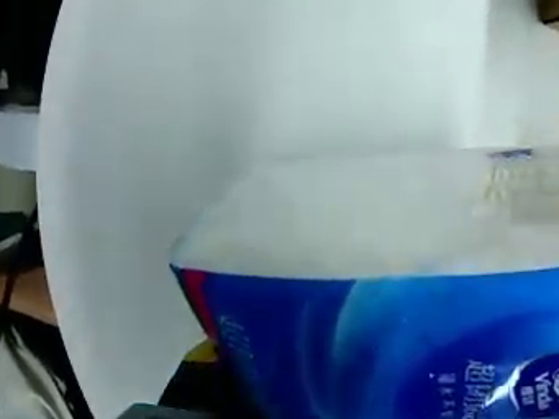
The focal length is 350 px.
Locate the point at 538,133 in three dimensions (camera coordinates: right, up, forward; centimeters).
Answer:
(11.5, 3.5, 12.1)

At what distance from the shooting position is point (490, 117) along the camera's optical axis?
123 millimetres

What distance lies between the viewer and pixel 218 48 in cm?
13.2

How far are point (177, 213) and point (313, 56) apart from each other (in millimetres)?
87

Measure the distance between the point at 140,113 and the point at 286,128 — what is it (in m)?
0.068

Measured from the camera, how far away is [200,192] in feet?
0.476

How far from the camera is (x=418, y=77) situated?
0.407 feet

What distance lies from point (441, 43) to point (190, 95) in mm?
108

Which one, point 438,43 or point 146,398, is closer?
point 438,43

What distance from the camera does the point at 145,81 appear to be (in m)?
0.139

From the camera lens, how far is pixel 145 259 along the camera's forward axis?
0.511ft

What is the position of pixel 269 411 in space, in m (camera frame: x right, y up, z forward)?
(-0.006, -0.046, 0.071)

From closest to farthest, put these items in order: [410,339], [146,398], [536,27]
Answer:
[410,339] → [536,27] → [146,398]

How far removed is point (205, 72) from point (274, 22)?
0.114ft

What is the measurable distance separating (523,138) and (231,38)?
0.446 ft

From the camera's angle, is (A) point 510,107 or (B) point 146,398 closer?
(A) point 510,107

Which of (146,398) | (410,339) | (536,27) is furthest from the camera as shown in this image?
(146,398)

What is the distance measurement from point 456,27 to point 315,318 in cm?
13.2

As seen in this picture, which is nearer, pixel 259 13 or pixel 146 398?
pixel 259 13

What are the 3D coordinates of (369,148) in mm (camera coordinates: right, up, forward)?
(35, 24, 132)

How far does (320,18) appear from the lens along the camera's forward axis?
125 mm

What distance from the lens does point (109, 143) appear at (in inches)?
5.79

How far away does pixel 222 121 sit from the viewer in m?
0.138
